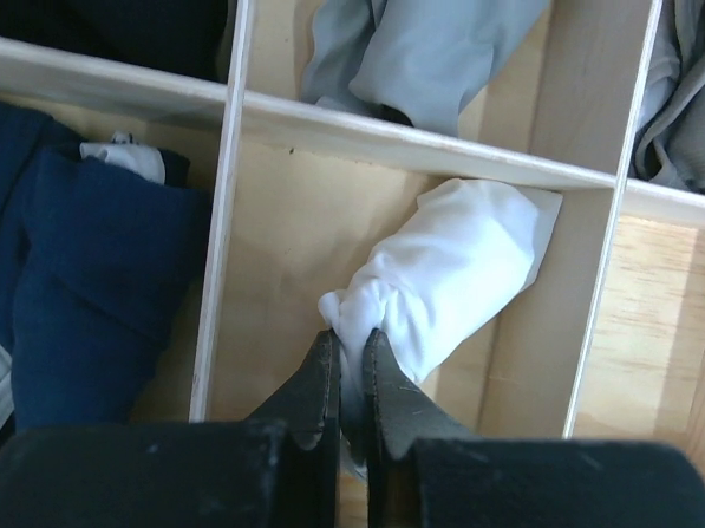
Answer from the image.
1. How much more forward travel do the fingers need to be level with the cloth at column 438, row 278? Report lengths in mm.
Approximately 11 mm
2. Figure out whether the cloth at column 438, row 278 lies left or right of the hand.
Right
